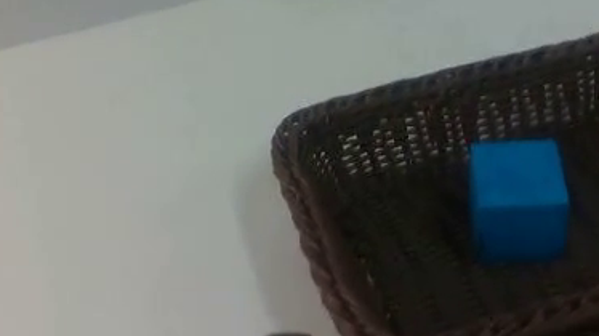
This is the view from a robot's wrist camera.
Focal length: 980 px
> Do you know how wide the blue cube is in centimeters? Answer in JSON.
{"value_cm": 5.2}
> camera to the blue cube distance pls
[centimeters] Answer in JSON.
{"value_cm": 54.1}
